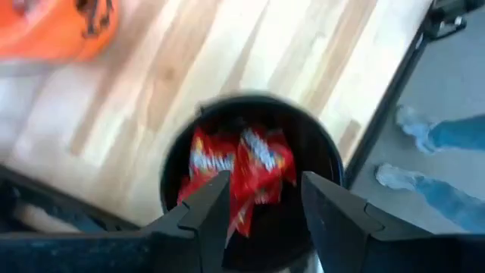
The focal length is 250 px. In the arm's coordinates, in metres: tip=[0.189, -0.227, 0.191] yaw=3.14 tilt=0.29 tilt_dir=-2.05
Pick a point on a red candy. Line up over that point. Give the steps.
Red candy: at (242, 162)
Spot straight below the gripper: (237, 146)
Gap right in the image ≈ 0.005 m
Gap up in the image ≈ -0.016 m
Image right, in the arm's axes = (cos(yaw), sin(yaw)) = (cos(3.14), sin(3.14)) = (-1.000, 0.002)
Image up, in the arm's axes = (-sin(yaw), cos(yaw)) = (-0.002, -1.000)
Move = gap right * image right + gap up * image up = 0.005 * (-1.000, 0.002) + (-0.016) * (-0.002, -1.000) = (-0.005, 0.016) m
Goal = tip + move = (0.189, -0.227) + (-0.005, 0.016) = (0.184, -0.211) m
Distance to move = sqrt((-0.005)^2 + 0.016^2) = 0.017 m
Lined up before the move (within 0.02 m)? 0.017 < 0.02, so yes
